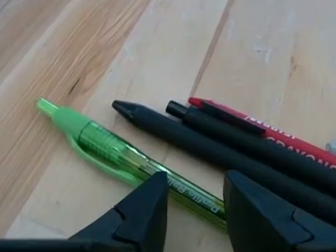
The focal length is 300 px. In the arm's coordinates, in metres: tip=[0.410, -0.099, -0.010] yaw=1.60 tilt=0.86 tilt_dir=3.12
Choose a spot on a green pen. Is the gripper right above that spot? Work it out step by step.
Green pen: pixel (115, 152)
Where the gripper would land: (196, 188)
Error right in the image ≈ -0.032 m
Error up in the image ≈ 0.014 m
Image right, in the arm's axes = (cos(yaw), sin(yaw)) = (cos(1.60), sin(1.60)) = (-0.029, 1.000)
Image up, in the arm's axes = (-sin(yaw), cos(yaw)) = (-1.000, -0.029)
Move = error right × image right + error up × image up = -0.032 × (-0.029, 1.000) + 0.014 × (-1.000, -0.029) = (-0.013, -0.032) m
New position = tip + move = (0.410, -0.099) + (-0.013, -0.032) = (0.397, -0.131) m
Length of the move = √((-0.013)² + (-0.032)²) = 0.035 m
Lined up (within 0.02 m)? 0.035 ≥ 0.02, so no
